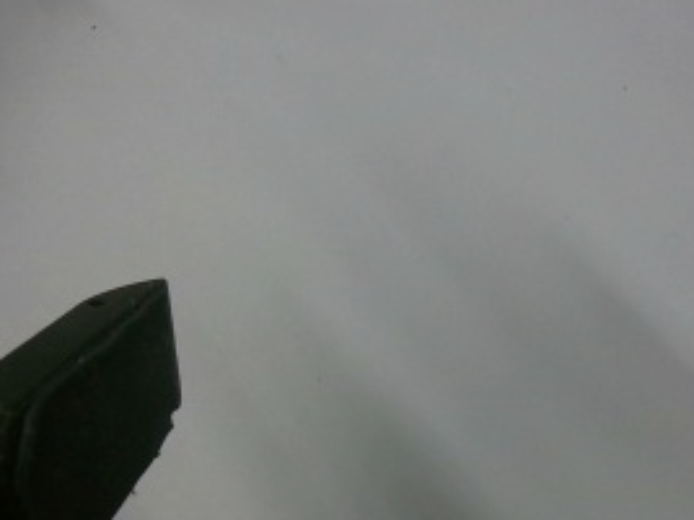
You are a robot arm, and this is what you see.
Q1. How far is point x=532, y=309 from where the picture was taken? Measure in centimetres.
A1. ~17.2 centimetres.

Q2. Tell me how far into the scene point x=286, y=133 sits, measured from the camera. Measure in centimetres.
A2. ~21.0 centimetres.

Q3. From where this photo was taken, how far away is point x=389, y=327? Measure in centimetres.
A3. ~17.3 centimetres.

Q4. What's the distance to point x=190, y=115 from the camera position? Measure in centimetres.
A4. ~21.7 centimetres.

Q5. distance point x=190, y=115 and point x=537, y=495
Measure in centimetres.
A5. ~17.6 centimetres.

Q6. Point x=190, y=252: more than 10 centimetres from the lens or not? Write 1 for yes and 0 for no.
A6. 1

